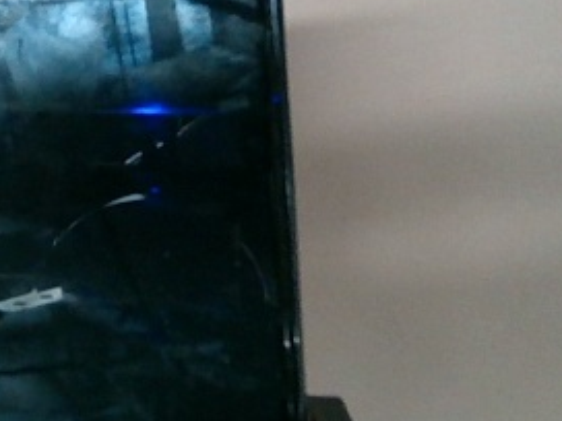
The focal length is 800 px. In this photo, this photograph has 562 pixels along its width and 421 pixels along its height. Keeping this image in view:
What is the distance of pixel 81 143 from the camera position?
0.134 m

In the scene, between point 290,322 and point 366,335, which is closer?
point 290,322

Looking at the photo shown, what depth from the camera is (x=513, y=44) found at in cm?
27.4

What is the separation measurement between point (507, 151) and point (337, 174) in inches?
2.27

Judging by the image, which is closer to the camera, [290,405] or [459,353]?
[290,405]

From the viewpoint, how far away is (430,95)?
27.4cm

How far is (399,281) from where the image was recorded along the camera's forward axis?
28.8 cm

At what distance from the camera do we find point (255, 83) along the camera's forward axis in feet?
0.446

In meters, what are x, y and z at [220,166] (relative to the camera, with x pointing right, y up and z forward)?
(-0.011, 0.008, 0.138)

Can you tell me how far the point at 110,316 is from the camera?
0.140 metres

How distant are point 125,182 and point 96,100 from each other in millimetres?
15

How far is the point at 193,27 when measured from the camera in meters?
0.133

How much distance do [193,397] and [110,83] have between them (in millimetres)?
57

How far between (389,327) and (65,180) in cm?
17.9

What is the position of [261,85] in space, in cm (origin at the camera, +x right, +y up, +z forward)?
(-0.3, 2.1, 13.6)

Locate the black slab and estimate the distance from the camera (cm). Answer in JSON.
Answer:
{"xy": [79, 236], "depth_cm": 13.7}

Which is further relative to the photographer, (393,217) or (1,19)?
(393,217)

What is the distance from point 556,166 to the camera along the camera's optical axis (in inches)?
11.24
